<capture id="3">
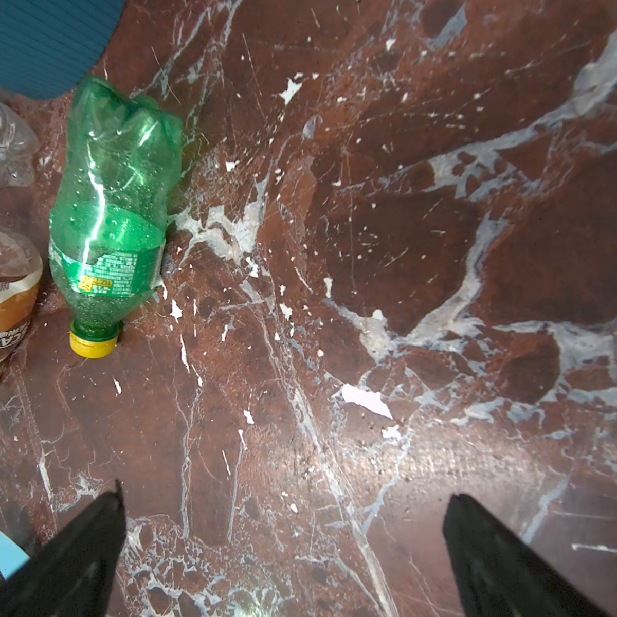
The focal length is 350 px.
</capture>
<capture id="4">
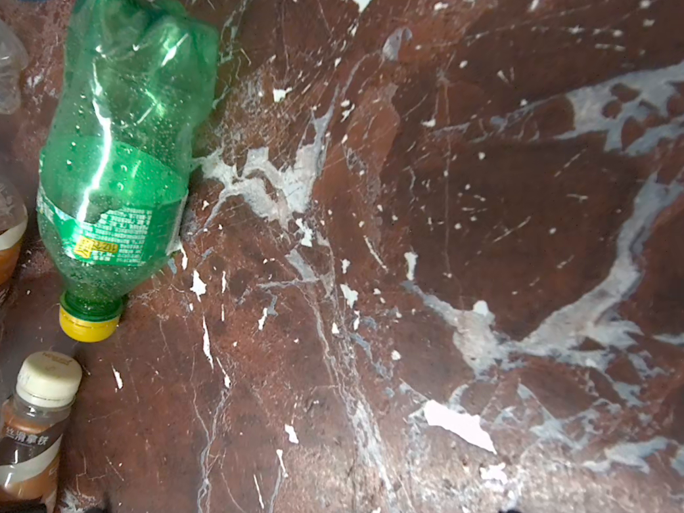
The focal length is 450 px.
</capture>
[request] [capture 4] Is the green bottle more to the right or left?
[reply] left
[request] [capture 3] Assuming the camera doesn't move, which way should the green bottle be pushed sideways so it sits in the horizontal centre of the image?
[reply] right
